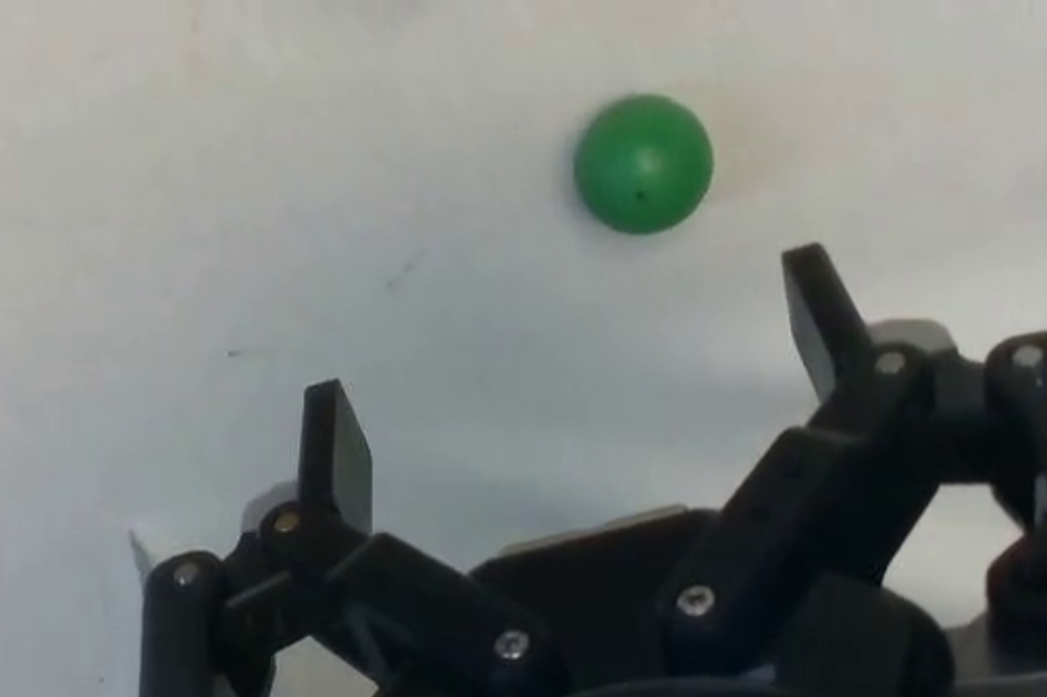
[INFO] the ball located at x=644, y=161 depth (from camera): 0.40 metres
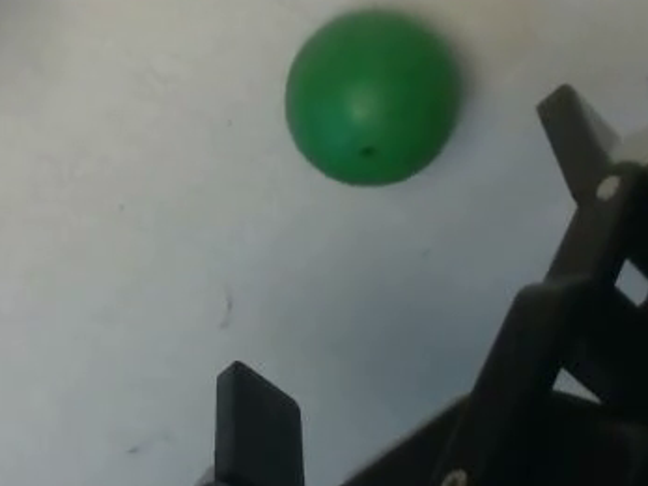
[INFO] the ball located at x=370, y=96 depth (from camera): 0.28 metres
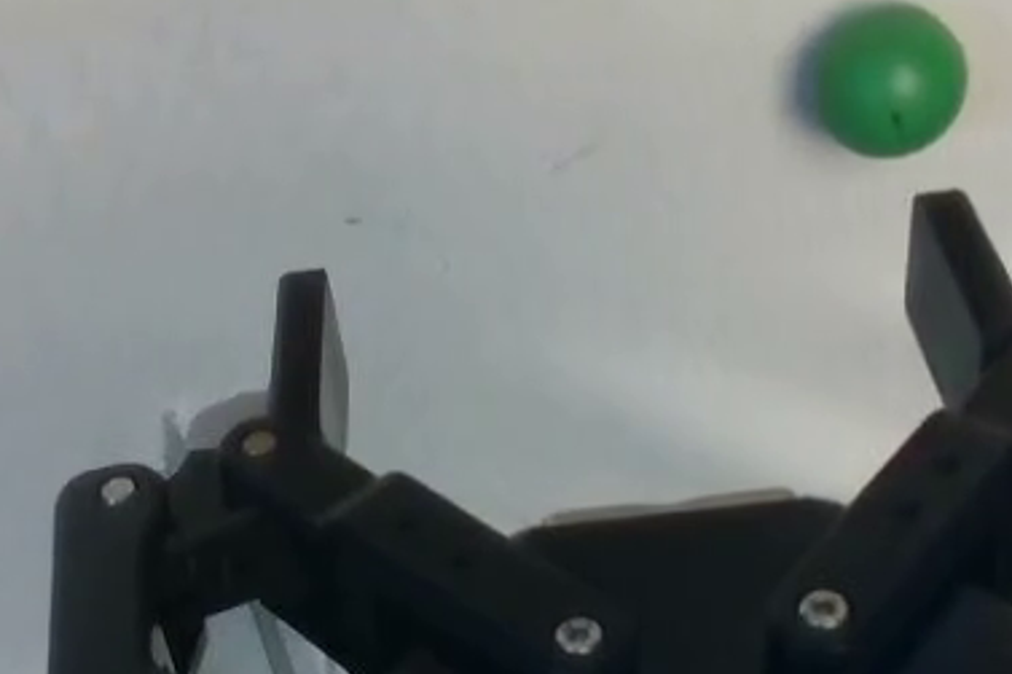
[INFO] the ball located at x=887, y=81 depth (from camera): 0.46 metres
